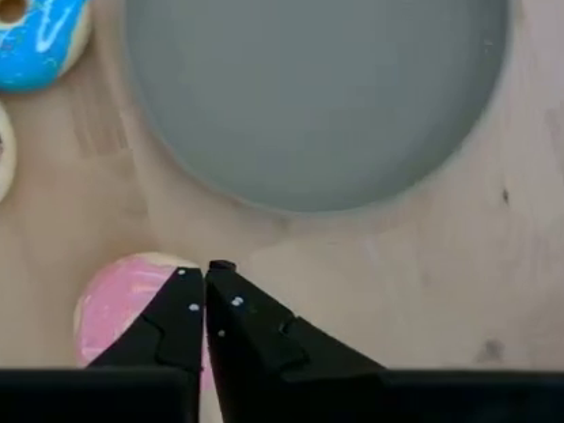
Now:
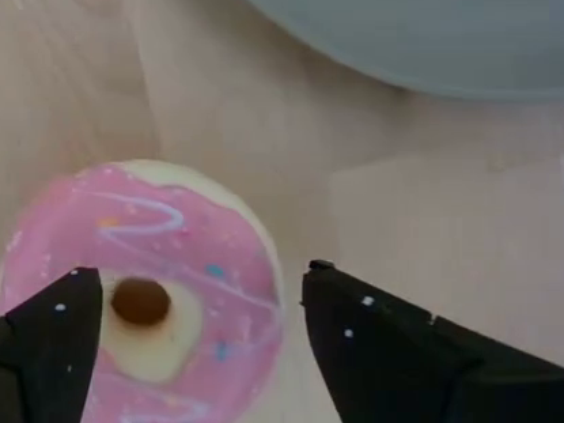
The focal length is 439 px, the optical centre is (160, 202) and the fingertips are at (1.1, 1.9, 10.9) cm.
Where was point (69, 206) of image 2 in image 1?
[116, 278]
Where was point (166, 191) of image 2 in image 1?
[164, 268]
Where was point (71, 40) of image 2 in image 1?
[107, 190]
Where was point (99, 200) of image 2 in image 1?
[132, 275]
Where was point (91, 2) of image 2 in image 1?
[118, 170]
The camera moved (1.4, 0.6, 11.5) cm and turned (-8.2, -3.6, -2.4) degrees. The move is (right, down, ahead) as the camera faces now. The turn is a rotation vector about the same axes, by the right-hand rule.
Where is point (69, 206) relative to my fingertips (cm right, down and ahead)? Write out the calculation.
In image 1: (116, 278)
Lens distortion: small
Without the rotation = (116, 278) rotated by (8.2, 3.6, 2.4) degrees = (142, 213)
Shift in x = 142 − 69 = 73 px
Pixels from centre = 142 − 160 = -18 px
Depth = (focal length × move right − pixels from centre × move ahead) / shift = (439 × 1.4 − (-18) × 11.5) / 73 = (614.6 − (-207)) / 73 = 821.6 / 73 = 11.3 cm
Right of the camera = (x − centre x) × depth / focal length = (69 − 160) × 11.3 / 439 = -2.3 cm
Down from the camera = (y − centre y) × depth / focal length = (206 − 202) × 11.3 / 439 = 0.1 cm
Offset = (right, down, depth) − fingertips = (-2.3, 0.1, 11.3) − (1.1, 1.9, 10.9) = (-3.4, -1.8, 0.4) cm
Is that point where the fingertips would close? maybe
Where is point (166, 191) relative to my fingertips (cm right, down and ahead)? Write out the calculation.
In image 1: (164, 268)
Lens distortion: small
Without the rotation = (164, 268) rotated by (8.2, 3.6, 2.4) degrees = (190, 205)
Shift in x = 190 − 166 = 24 px
Pixels from centre = 190 − 160 = 30 px
Depth = (focal length × move right − pixels from centre × move ahead) / shift = (439 × 1.4 − 30 × 11.5) / 24 = (614.6 − 345) / 24 = 269.6 / 24 = 11.2 cm
Right of the camera = (x − centre x) × depth / focal length = (166 − 160) × 11.2 / 439 = 0.2 cm
Down from the camera = (y − centre y) × depth / focal length = (191 − 202) × 11.2 / 439 = -0.3 cm
Offset = (right, down, depth) − fingertips = (0.2, -0.3, 11.2) − (1.1, 1.9, 10.9) = (-0.9, -2.2, 0.3) cm
Is that point where the fingertips would close? no
